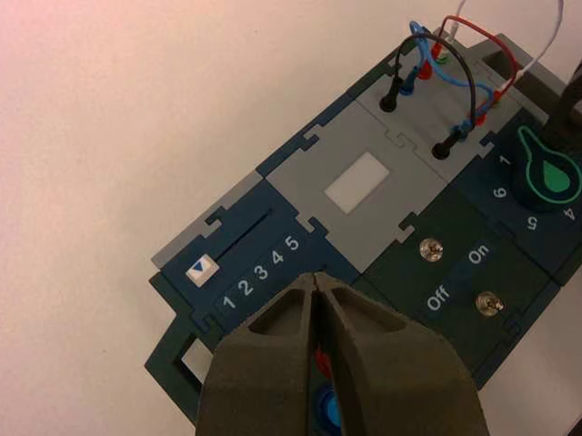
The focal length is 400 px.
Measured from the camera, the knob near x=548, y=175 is 287 mm away.
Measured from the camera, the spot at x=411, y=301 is 277 mm away.
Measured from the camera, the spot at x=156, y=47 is 425 mm away.
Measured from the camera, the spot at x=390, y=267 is 283 mm away.
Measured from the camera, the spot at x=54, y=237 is 363 mm away.
